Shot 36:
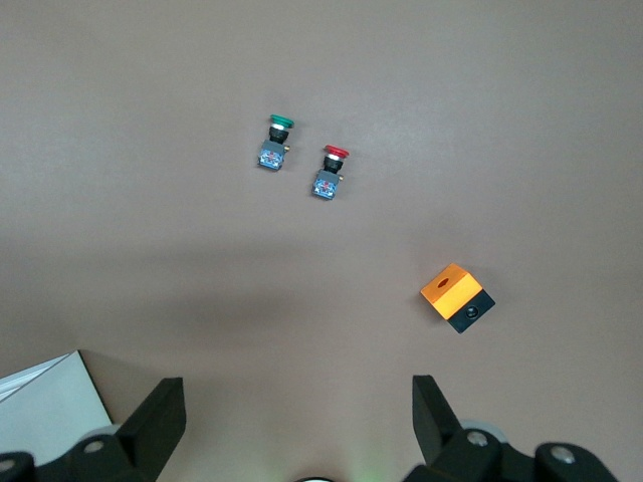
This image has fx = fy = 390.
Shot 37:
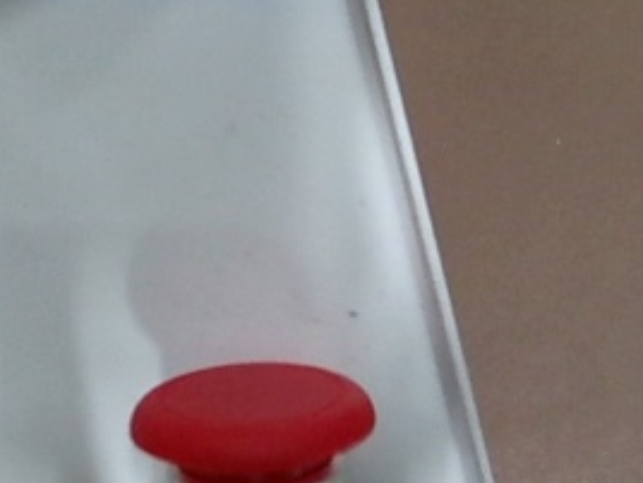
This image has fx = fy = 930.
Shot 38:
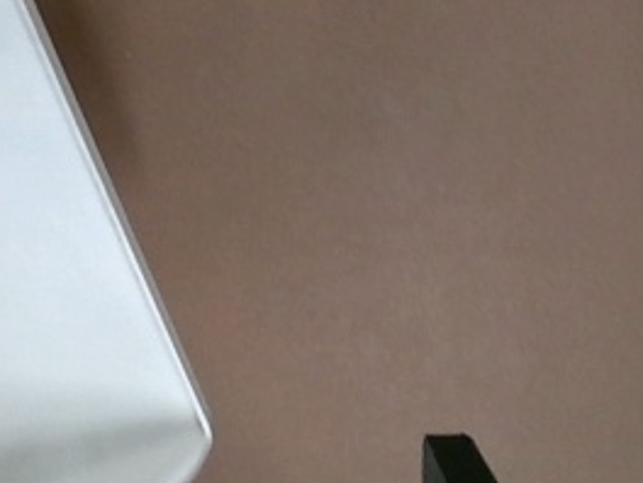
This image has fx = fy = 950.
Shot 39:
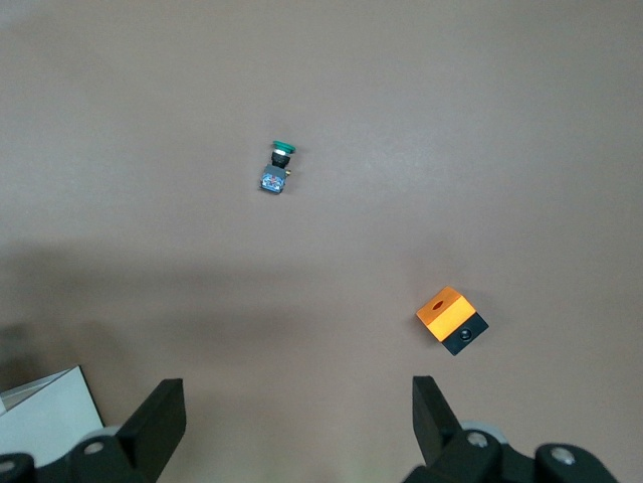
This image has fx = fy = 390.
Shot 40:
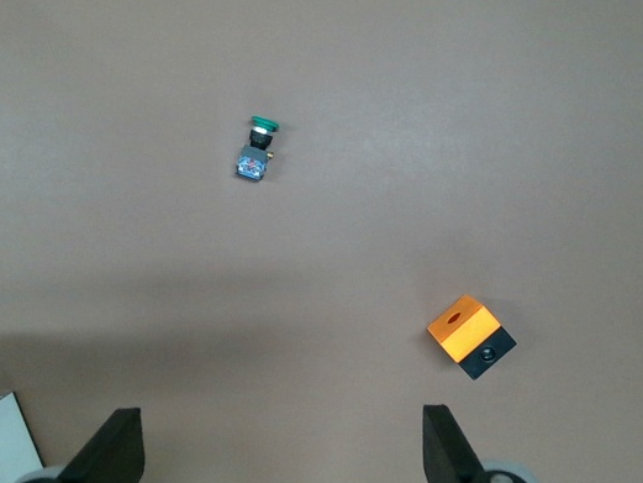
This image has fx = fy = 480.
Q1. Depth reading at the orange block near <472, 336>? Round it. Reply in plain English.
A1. The camera is 59cm from the orange block near <472, 336>.

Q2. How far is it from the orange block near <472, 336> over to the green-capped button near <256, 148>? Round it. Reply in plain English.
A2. 36cm or so.

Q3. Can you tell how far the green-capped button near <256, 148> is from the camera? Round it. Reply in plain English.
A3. It's roughly 62cm from the lens.

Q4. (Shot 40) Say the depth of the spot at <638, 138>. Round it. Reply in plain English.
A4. 64cm from the camera.

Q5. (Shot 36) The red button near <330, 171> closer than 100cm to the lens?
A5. yep

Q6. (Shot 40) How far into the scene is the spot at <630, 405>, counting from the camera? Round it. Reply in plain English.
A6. I'd estimate 68cm.

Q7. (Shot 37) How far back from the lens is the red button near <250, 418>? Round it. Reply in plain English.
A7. That's 14cm.

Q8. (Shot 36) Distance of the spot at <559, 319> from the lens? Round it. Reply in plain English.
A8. I'd say 66cm.

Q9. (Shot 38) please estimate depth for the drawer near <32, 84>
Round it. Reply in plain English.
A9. 26cm from the camera.

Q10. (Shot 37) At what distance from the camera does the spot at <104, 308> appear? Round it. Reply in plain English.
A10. Looks like 16cm.

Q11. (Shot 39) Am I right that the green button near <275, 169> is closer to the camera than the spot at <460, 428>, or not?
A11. nope

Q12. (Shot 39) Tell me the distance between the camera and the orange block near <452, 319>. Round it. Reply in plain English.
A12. Estimated at 59cm.

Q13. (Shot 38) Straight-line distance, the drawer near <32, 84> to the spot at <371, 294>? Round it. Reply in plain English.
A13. It comes to 23cm.

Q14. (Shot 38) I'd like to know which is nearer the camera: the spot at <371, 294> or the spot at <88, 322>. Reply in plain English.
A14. The spot at <88, 322>, I think.

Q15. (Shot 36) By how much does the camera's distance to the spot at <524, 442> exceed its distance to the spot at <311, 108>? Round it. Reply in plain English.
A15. The spot at <524, 442> is farther by 9cm.

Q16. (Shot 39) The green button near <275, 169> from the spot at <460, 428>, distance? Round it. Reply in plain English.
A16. My estimate is 54cm.

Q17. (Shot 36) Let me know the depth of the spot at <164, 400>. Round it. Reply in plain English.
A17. Depth: 13cm.

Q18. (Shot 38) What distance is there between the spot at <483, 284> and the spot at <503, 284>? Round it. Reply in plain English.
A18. My estimate is 1cm.

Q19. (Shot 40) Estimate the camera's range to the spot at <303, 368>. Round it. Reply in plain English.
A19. Its depth is about 67cm.

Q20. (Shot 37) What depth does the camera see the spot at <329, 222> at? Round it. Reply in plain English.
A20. It's 16cm away.

